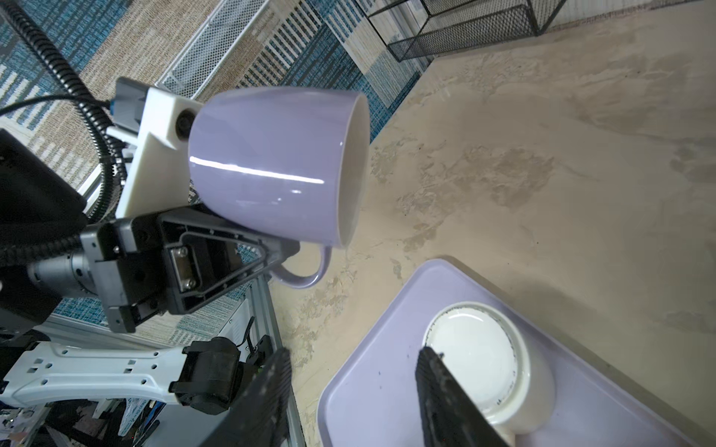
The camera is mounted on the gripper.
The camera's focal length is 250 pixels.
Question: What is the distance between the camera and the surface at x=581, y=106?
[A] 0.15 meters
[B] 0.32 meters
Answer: [B] 0.32 meters

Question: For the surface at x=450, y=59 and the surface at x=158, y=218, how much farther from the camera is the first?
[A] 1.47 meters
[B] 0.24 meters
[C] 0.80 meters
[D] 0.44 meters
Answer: [D] 0.44 meters

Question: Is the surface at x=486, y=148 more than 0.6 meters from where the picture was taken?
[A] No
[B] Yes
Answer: [A] No

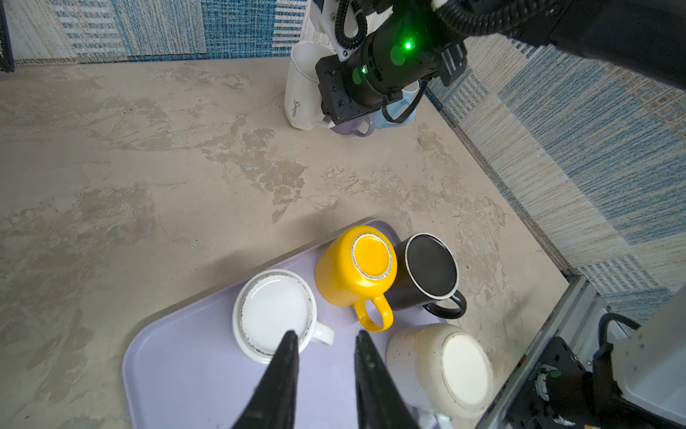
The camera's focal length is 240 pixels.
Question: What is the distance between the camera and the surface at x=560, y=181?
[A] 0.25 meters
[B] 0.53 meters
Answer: [B] 0.53 meters

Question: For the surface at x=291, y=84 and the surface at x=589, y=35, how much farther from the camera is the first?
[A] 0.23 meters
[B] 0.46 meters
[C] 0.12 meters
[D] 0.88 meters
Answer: [A] 0.23 meters

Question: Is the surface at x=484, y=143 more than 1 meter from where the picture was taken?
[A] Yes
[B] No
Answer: [B] No

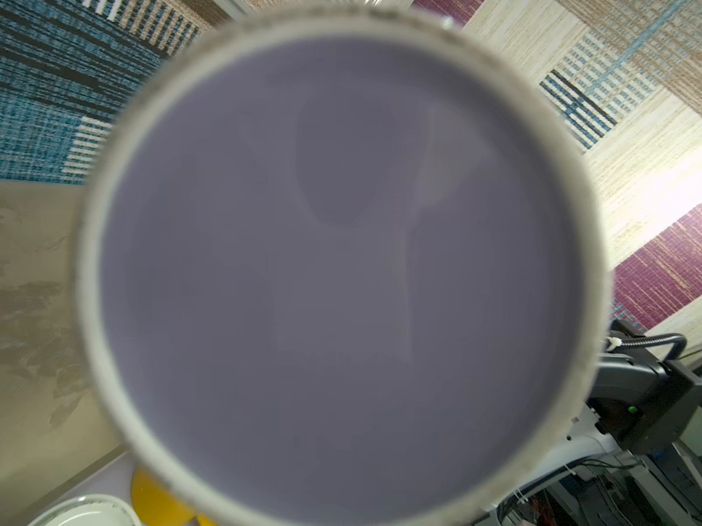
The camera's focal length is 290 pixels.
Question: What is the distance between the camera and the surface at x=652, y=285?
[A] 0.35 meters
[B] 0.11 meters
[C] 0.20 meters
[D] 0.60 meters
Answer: [D] 0.60 meters

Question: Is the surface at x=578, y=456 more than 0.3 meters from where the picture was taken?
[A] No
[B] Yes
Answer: [B] Yes

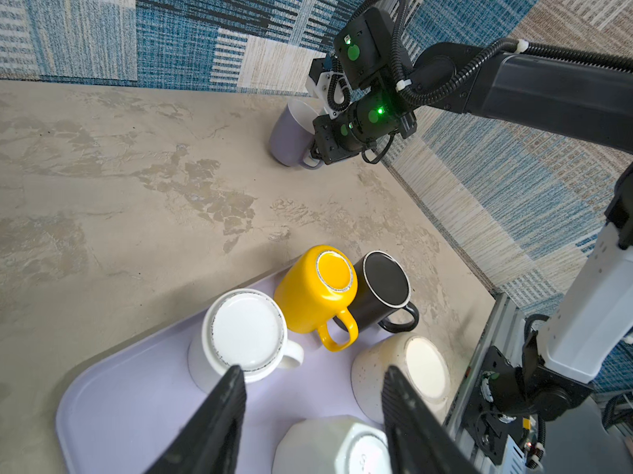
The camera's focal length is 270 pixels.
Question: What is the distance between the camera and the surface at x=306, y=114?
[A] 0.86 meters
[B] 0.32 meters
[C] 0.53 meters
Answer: [C] 0.53 meters

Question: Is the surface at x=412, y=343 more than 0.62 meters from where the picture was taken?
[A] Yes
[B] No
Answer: [B] No

